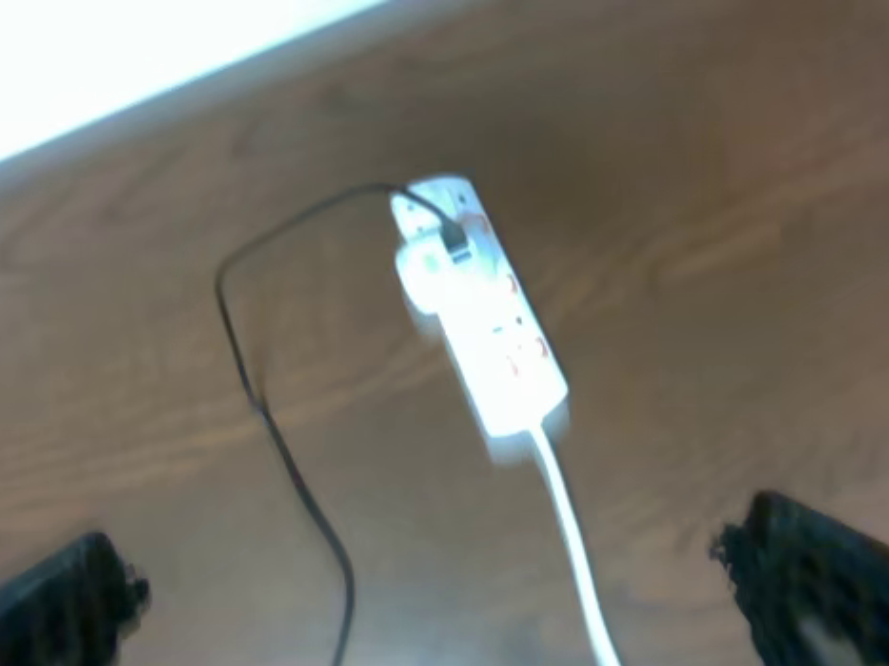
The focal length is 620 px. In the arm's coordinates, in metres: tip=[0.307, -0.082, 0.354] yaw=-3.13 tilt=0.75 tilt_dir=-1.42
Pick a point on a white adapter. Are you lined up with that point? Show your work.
White adapter: pixel (463, 288)
Spot straight below the gripper: (475, 546)
Error right in the picture ≈ -0.003 m
Error up in the picture ≈ 0.179 m
Picture right, in the arm's axes = (cos(yaw), sin(yaw)) = (cos(-3.13), sin(-3.13)) = (-1.000, -0.012)
Picture up, in the arm's axes = (-sin(yaw), cos(yaw)) = (0.012, -1.000)
Move = error right × picture right + error up × picture up = -0.003 × (-1.000, -0.012) + 0.179 × (0.012, -1.000) = (0.005, -0.179) m
Goal = tip + move = (0.307, -0.082) + (0.005, -0.179) = (0.312, -0.261) m
Length of the move = √(0.005² + (-0.179)²) = 0.179 m
Lined up (within 0.02 m)? 0.179 ≥ 0.02, so no
